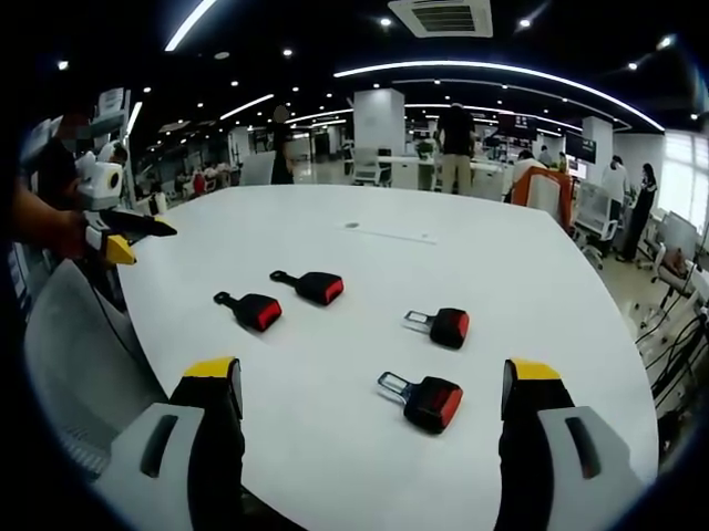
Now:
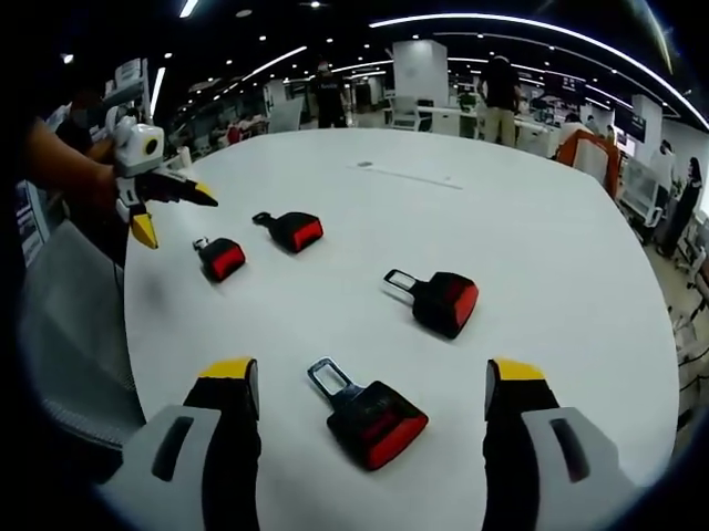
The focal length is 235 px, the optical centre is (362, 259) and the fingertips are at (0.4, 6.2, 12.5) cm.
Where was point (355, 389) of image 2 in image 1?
[413, 386]
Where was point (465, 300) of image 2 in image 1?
[463, 323]
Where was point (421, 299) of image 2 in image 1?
[435, 327]
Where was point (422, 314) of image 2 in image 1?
[437, 336]
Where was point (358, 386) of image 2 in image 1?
[414, 383]
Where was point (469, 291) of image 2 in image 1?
[463, 317]
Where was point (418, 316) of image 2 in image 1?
[434, 338]
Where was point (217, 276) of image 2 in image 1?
[261, 326]
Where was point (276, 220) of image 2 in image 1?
[298, 279]
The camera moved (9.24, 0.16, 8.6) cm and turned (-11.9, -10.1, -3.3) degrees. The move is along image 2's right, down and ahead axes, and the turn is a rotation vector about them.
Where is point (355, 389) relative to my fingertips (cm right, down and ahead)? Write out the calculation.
Match in image 1: (413, 386)
Lens distortion: too large to triangulate
Depth by eye ≈ 15.1 cm
Right of the camera ≈ -0.5 cm
Down from the camera ≈ 9.4 cm
From the fingertips = (right, down, depth) - fingertips = (-0.5, 9.4, 15.1) - (0.4, 6.2, 12.5) = (-0.9, 3.2, 2.6) cm
If I closed now, would that point be between the fingertips? no
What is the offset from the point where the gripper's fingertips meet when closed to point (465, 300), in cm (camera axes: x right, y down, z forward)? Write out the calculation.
Match in image 1: (463, 323)
Lens distortion: too large to triangulate
Depth by eye ≈ 18.3 cm
Right of the camera ≈ 8.8 cm
Down from the camera ≈ 3.4 cm
From the fingertips = (right, down, depth) - fingertips = (8.8, 3.4, 18.3) - (0.4, 6.2, 12.5) = (8.4, -2.8, 5.8) cm
If I closed now, would that point be between the fingertips? no
